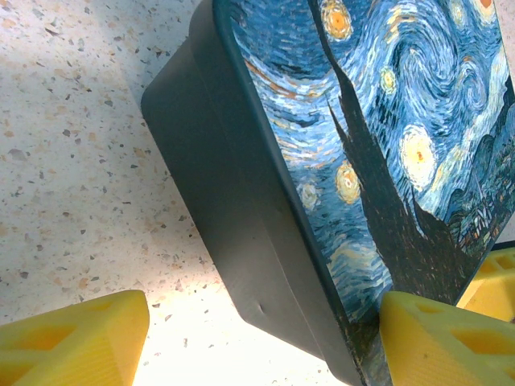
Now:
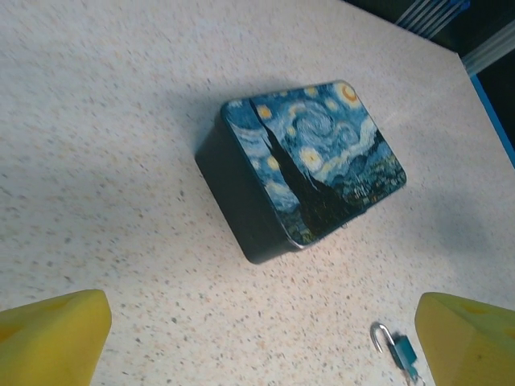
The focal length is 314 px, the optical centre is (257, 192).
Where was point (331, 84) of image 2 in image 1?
out of view
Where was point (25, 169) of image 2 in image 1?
out of view
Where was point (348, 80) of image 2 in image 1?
out of view
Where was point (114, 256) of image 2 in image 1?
out of view
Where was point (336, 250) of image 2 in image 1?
hidden
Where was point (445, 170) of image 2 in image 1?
hidden
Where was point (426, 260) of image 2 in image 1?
hidden
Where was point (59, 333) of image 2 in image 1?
on the gripper
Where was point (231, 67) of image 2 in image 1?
out of view
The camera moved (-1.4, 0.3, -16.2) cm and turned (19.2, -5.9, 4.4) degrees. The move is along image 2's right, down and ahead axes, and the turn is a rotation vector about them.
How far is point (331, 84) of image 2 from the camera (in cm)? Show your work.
In image 1: out of view, so can't triangulate
Estimated depth ≈ 32.1 cm
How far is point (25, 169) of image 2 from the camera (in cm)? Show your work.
In image 1: out of view, so can't triangulate
Estimated depth ≈ 22.9 cm
